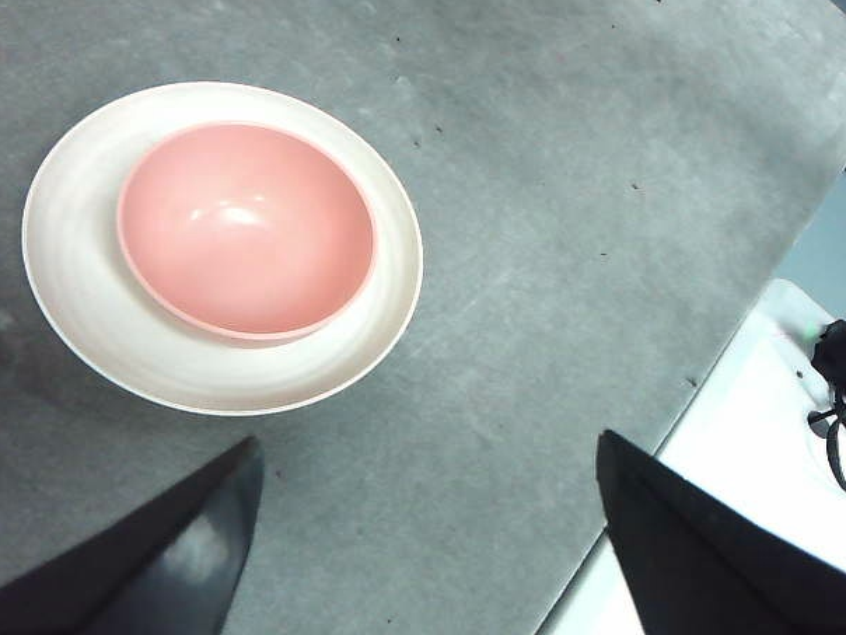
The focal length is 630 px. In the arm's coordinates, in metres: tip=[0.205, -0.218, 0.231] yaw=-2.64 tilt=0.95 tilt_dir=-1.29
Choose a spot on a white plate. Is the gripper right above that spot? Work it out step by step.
White plate: at (73, 300)
Spot straight below the gripper: (300, 598)
Gap right in the picture ≈ -0.117 m
Gap up in the picture ≈ 0.107 m
Picture right, in the arm's axes = (cos(yaw), sin(yaw)) = (cos(-2.64), sin(-2.64)) = (-0.877, -0.481)
Picture up, in the arm's axes = (-sin(yaw), cos(yaw)) = (0.481, -0.877)
Move = gap right × picture right + gap up × picture up = -0.117 × (-0.877, -0.481) + 0.107 × (0.481, -0.877) = (0.154, -0.038) m
Target = tip + move = (0.205, -0.218) + (0.154, -0.038) = (0.359, -0.256) m
Distance to move = √(0.154² + (-0.038)²) = 0.159 m
Lined up (within 0.02 m)? 0.159 ≥ 0.02, so no
